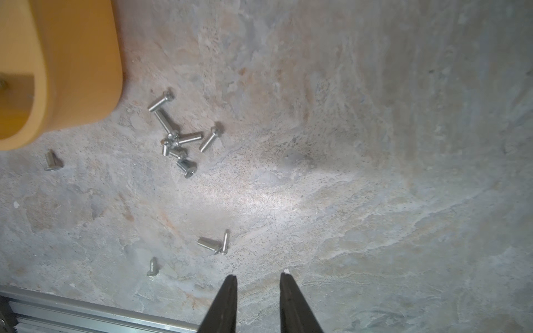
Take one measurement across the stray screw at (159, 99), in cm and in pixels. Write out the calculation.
Physical size ≈ 2.4 cm
Opposite edges: (147, 107), (172, 93)
Size in pixels = √((172 − 147)² + (107 − 93)²) = 29 px
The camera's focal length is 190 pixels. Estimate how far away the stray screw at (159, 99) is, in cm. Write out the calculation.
Depth = focal length × physical size / size in pixels = 190 × 2.4 / 29 = 15.7 cm
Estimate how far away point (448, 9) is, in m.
0.112
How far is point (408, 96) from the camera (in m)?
0.129
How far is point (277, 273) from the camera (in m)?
0.193
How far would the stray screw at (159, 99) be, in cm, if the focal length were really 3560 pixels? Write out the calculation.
Depth = focal length × physical size / size in pixels = 3560 × 2.4 / 29 = 294.6 cm
